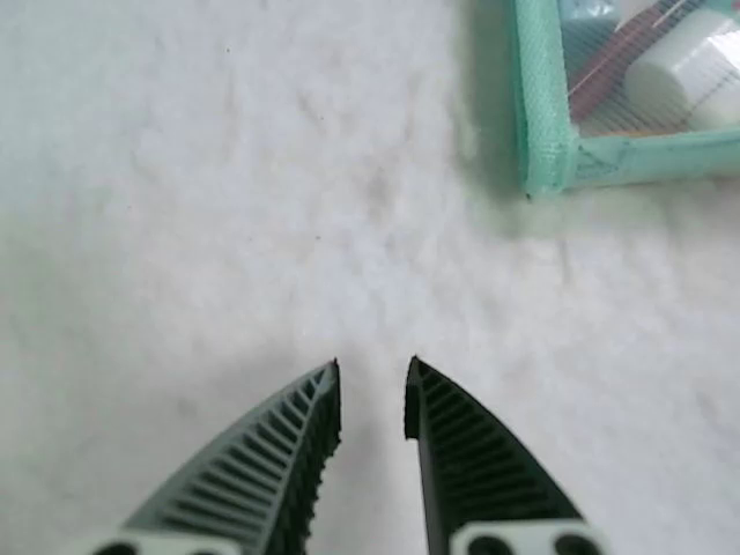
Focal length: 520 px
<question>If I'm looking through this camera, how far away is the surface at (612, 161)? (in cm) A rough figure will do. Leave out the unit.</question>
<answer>18</answer>
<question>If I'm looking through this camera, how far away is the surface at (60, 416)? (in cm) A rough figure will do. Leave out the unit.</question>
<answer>20</answer>
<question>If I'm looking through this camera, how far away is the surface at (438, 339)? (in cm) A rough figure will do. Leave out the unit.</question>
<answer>19</answer>
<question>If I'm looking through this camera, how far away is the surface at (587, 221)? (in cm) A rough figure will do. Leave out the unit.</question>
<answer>19</answer>
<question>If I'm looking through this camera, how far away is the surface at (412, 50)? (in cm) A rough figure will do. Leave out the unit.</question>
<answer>21</answer>
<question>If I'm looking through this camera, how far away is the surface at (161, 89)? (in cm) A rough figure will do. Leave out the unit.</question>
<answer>22</answer>
